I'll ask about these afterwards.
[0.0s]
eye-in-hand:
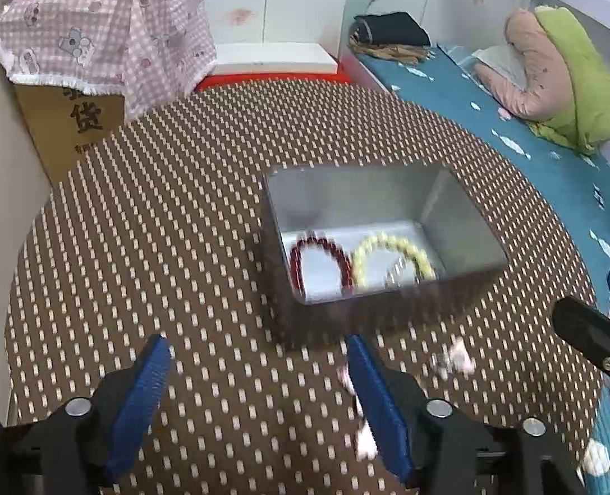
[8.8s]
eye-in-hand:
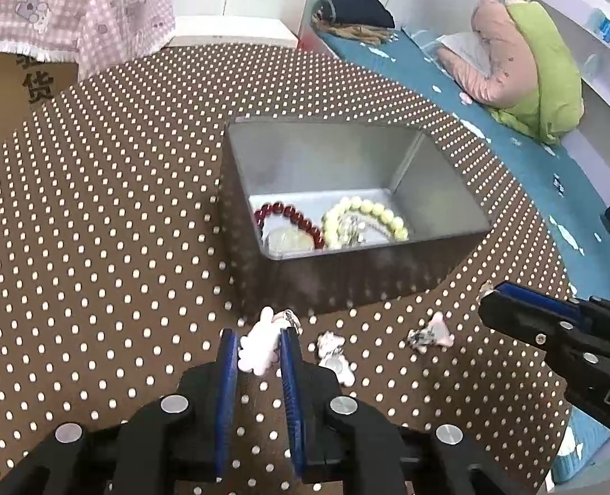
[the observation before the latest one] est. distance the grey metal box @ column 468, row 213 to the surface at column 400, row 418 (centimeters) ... 19.4
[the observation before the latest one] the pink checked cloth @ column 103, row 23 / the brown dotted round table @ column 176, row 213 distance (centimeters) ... 72.0
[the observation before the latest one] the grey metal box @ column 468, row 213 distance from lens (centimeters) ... 23.0
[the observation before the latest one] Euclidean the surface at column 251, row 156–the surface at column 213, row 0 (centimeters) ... 139.1
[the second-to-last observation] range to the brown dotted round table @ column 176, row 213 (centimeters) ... 27.5
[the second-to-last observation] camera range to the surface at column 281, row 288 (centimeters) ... 19.0
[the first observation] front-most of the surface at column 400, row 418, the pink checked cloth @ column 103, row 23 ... surface at column 400, row 418
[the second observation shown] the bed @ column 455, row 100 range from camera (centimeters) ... 121.2
